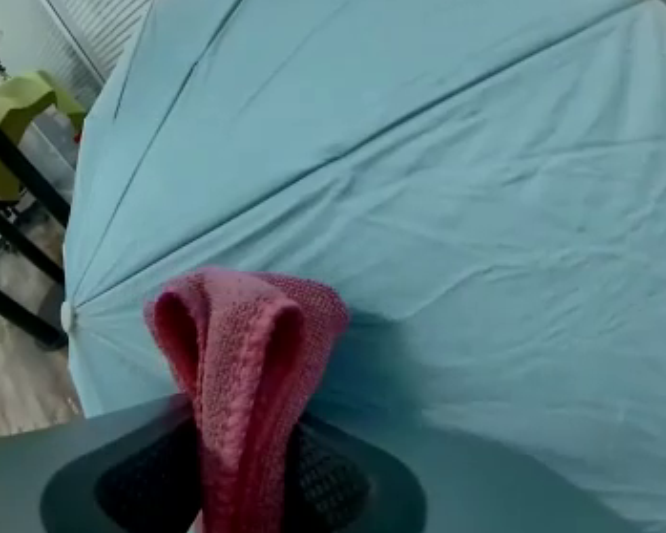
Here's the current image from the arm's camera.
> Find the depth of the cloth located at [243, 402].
2.6 inches
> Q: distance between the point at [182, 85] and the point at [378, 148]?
5.3 inches
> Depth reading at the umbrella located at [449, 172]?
4.1 inches
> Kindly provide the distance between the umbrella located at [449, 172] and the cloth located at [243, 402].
3.9 inches
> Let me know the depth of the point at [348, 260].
4.3 inches
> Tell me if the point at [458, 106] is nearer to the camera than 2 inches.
no
